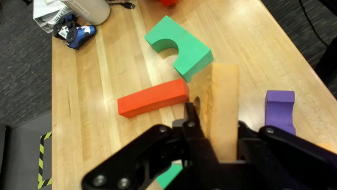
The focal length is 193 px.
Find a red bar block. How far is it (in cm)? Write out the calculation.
Location: (153, 97)
Edges: (149, 87), (155, 110)
Size in pixels = √((155 - 149)² + (110 - 87)²) = 24 px
Real size ≈ 5.0 cm
Distance from the camera = focal length × real size / size in pixels = 193 × 5.0 / 24 = 40.2 cm
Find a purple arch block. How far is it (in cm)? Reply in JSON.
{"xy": [280, 110], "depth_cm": 30.7}
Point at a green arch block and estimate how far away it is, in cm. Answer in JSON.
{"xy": [190, 47], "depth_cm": 39.5}
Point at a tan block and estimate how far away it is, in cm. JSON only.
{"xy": [224, 105], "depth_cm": 11.5}
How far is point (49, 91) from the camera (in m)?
2.143
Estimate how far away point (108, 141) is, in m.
0.440
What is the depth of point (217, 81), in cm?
11.6
